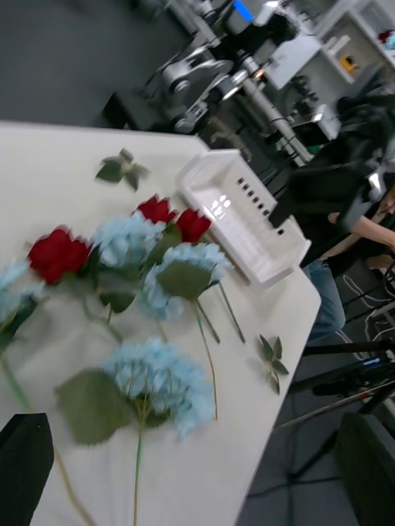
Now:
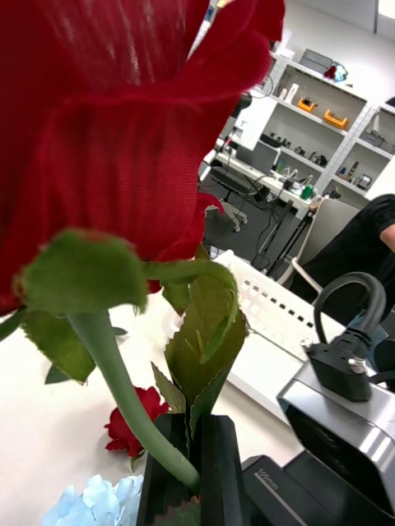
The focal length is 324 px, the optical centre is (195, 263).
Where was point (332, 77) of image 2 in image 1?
[384, 42]
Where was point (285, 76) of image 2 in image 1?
[340, 23]
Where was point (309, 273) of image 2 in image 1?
hidden
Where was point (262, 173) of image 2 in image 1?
[281, 115]
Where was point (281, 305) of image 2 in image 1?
[261, 205]
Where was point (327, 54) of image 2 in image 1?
[391, 14]
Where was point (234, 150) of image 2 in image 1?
[263, 83]
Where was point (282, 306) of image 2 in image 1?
[260, 205]
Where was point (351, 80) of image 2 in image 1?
out of view
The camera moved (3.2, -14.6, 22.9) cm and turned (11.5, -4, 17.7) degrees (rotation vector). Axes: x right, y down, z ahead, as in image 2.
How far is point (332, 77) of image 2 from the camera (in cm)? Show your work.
In image 1: (384, 42)
Lens distortion: small
Without the rotation = (384, 42) rotated by (-11.5, 4, -17.7) degrees = (329, 77)
Parallax in x = 329 - 332 = -3 px, too small to triangulate
Depth by eye ≈ 475.9 cm
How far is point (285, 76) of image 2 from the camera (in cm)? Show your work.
In image 1: (340, 23)
Lens distortion: too large to triangulate
Depth by eye ≈ 499.8 cm
